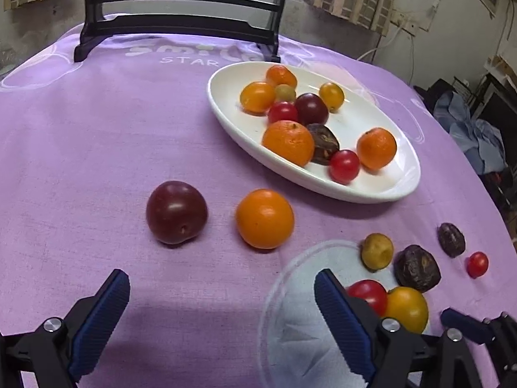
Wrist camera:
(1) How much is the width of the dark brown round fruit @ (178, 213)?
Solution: Around 3.7cm, I'd say.
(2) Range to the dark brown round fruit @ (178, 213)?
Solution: I'd say 14.3cm.
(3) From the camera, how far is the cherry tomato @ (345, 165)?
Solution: Somewhere near 19.7cm.
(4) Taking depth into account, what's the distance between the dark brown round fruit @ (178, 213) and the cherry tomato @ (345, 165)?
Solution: Roughly 14.6cm.
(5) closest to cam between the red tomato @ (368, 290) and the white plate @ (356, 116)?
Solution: The red tomato is closest.
